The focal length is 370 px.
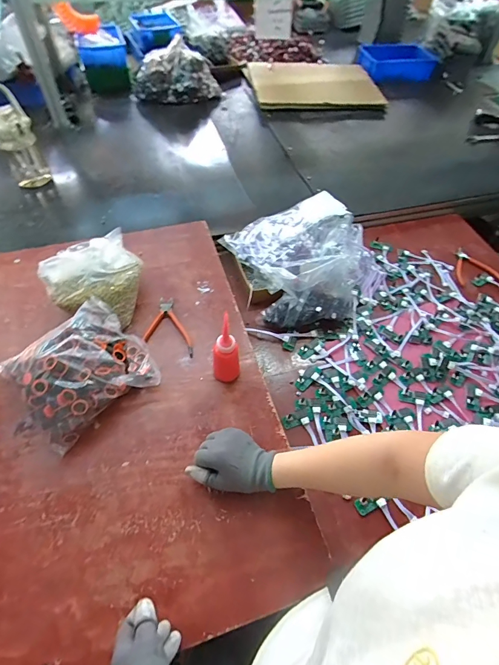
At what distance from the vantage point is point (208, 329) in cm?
72.8

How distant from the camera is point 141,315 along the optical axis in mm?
733

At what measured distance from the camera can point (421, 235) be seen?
3.511 ft

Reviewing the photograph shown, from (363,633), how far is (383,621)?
0.016 m

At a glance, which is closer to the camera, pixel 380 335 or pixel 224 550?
pixel 224 550

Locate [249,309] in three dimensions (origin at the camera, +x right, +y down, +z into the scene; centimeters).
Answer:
(0.0, -5.3, 85.8)

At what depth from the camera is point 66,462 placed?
56.1 centimetres

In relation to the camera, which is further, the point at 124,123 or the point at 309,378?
the point at 124,123

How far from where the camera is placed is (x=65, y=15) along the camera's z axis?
54.47 inches

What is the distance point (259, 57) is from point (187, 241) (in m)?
1.209

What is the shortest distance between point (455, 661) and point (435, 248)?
1.052 meters

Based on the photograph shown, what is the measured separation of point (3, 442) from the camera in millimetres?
573

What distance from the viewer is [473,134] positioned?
53.64 inches

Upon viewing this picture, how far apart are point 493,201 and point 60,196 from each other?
1.334m

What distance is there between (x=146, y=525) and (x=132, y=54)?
1.740 metres

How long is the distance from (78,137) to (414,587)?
4.692ft

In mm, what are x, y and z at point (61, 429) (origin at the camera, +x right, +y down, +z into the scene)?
(-284, 147, 552)

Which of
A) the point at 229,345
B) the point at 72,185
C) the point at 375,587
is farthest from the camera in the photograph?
the point at 72,185

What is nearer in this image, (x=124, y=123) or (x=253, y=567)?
(x=253, y=567)

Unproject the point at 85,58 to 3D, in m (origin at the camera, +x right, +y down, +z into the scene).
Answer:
(-0.603, -1.007, 1.348)

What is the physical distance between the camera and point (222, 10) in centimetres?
214.3

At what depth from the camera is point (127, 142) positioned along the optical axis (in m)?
1.249

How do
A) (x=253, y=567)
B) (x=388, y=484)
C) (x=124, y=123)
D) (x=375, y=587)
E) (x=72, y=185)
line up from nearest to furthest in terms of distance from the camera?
1. (x=375, y=587)
2. (x=388, y=484)
3. (x=253, y=567)
4. (x=72, y=185)
5. (x=124, y=123)
